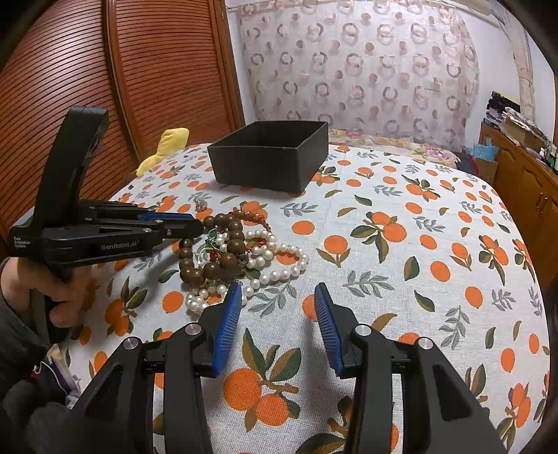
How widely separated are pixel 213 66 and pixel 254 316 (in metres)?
1.39

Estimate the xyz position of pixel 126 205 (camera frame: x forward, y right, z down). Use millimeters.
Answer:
(178, -155, -31)

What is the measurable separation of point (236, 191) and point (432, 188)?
26.5 cm

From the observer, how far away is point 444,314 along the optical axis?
11.4 centimetres

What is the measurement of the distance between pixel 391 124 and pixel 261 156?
2015mm

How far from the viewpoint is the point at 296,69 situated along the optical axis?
1.61m

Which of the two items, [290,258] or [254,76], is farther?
[254,76]

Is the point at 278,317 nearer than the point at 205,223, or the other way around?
the point at 278,317

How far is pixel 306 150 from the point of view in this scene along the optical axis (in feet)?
0.75

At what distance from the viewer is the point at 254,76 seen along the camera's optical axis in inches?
70.99

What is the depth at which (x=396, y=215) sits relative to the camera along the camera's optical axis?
19.9cm

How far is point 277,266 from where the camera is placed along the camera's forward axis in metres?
0.17

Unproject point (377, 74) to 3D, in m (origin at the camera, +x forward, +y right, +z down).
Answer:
(1.360, 0.894, -1.437)

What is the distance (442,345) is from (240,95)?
7.982ft

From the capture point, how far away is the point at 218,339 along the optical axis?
76 mm

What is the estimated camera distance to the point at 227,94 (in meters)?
1.13

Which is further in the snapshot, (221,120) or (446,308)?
(221,120)
